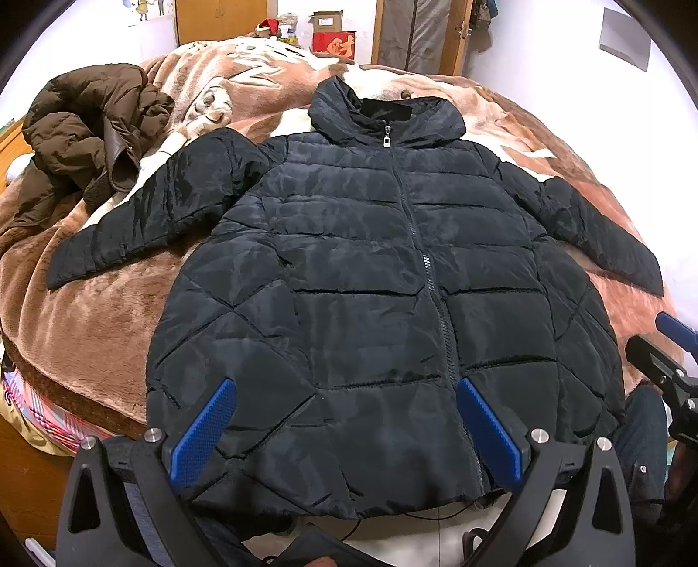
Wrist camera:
the spot at pixel 317,412 depth estimate - 183 millimeters
depth to the black puffer jacket at 361,270 - 255 millimeters
